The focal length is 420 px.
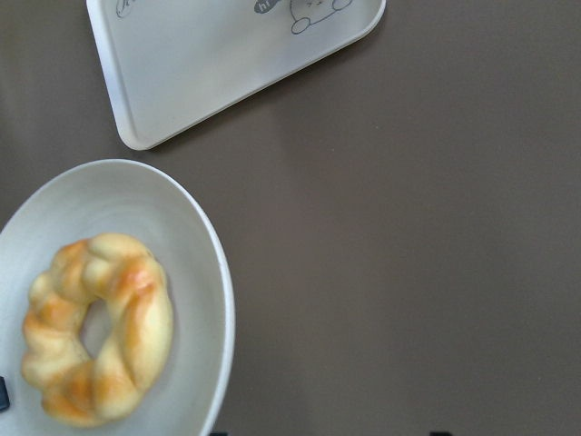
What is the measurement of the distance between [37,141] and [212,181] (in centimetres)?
27.3

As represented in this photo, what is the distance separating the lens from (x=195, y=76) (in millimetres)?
427

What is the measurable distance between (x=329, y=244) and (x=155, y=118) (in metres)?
0.234

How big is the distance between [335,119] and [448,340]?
0.205 metres

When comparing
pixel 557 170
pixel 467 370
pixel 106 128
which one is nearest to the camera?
pixel 557 170

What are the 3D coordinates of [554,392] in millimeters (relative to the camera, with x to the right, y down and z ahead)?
(189, 127, 301)

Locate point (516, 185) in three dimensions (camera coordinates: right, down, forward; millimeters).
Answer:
(166, -23, 310)

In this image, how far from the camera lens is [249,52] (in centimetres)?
40.0

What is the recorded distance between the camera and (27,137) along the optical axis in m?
0.540

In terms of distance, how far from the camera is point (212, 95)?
0.418 m

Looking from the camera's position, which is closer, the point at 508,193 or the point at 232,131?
the point at 508,193

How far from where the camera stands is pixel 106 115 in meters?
0.482

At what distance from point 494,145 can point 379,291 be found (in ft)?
0.476

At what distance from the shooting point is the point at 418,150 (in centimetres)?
33.9

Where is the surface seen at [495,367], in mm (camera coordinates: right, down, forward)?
(154, 114, 317)

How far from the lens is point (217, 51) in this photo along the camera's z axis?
41.6 cm

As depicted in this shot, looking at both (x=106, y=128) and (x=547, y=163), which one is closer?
(x=547, y=163)

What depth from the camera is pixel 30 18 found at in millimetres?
537

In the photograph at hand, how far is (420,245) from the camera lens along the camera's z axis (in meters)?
0.339

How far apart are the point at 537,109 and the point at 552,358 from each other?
18.0 cm

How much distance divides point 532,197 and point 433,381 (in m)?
0.161

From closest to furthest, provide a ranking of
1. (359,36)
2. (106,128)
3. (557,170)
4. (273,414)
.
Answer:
(557,170)
(359,36)
(273,414)
(106,128)

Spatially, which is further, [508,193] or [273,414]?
[273,414]
